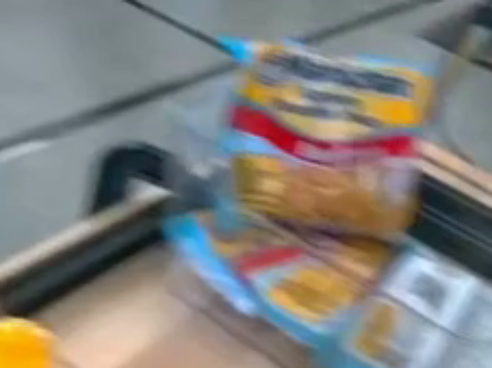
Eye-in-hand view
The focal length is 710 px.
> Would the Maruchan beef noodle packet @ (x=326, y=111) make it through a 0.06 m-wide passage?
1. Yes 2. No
2
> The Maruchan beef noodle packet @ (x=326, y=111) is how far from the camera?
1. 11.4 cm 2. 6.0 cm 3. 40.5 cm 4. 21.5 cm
3
